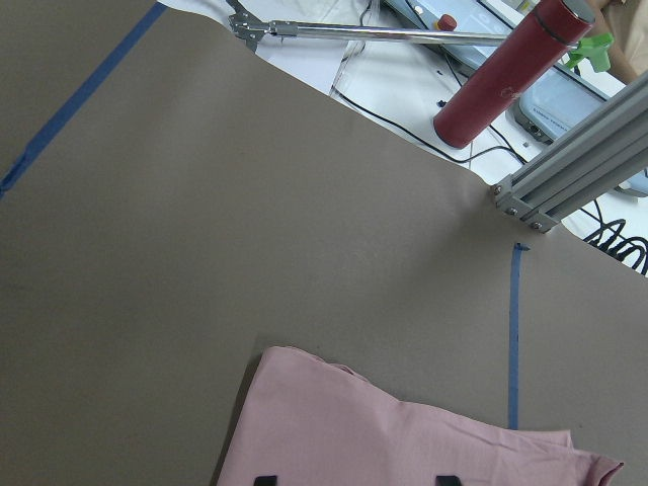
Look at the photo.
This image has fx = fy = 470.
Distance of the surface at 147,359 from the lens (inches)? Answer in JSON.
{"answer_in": 11.0}

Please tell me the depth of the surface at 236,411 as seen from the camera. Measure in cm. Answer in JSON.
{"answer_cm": 28.7}

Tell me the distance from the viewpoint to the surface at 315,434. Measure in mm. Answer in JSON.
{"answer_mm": 299}

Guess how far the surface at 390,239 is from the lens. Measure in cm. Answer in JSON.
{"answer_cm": 40.5}

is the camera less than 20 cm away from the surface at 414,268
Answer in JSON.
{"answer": false}

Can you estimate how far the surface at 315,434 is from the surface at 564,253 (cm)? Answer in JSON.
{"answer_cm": 34.7}

